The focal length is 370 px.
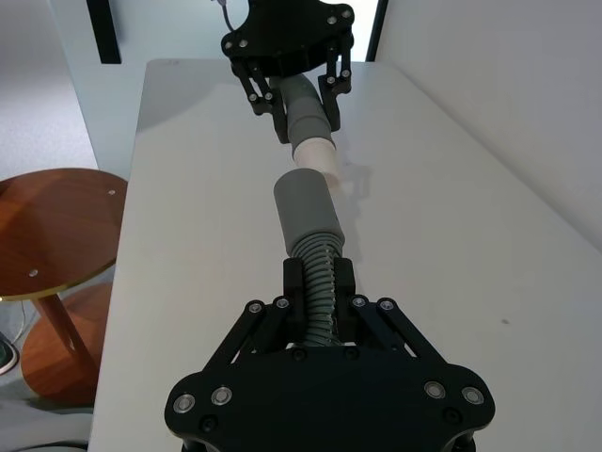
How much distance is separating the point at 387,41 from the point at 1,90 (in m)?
2.327

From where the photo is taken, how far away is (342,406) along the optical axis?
103 millimetres

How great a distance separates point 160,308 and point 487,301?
0.300 metres

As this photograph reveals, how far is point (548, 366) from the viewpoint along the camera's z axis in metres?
0.304

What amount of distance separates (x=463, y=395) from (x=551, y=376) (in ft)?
0.844

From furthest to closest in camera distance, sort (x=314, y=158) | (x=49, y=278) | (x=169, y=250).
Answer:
(x=49, y=278), (x=169, y=250), (x=314, y=158)

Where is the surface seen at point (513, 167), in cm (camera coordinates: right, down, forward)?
(31.5, -8.8, 54.9)

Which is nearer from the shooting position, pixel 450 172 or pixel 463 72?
pixel 450 172

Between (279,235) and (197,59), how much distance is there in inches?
20.36

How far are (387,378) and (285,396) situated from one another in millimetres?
31

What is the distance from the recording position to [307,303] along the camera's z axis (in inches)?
6.31

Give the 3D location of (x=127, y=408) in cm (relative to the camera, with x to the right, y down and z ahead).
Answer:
(-11.8, 12.3, 24.7)

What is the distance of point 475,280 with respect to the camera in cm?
37.3

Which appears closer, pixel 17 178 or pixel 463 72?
pixel 463 72

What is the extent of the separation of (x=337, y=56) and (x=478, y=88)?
17.81 inches

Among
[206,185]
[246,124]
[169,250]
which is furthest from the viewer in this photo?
[246,124]

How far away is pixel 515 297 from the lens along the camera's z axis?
0.361 meters

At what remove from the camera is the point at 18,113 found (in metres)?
2.019

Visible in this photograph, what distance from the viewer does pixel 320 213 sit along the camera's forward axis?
0.182m

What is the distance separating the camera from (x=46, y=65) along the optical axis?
7.224 feet

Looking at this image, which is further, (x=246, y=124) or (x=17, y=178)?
(x=17, y=178)

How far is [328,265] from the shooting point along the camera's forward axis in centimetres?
16.9

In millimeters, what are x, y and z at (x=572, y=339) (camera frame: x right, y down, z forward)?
(242, 102, 328)
